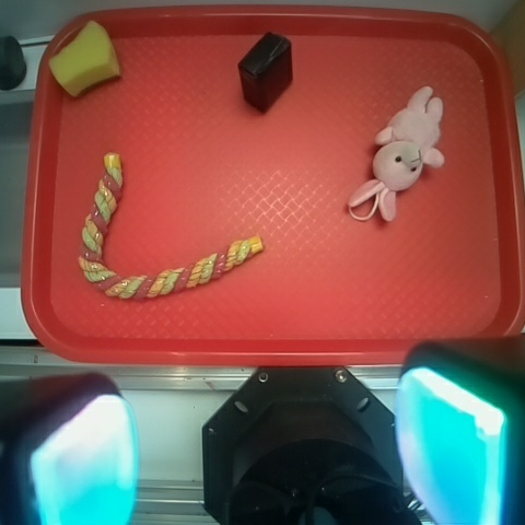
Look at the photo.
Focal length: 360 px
Find a black box and give the pixel. Answer 'missing' if you can't see it.
(266, 70)
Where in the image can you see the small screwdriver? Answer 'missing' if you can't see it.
missing
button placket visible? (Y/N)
N
Where in the image can you see the tray? Answer 'missing' if you can't see it.
(277, 348)
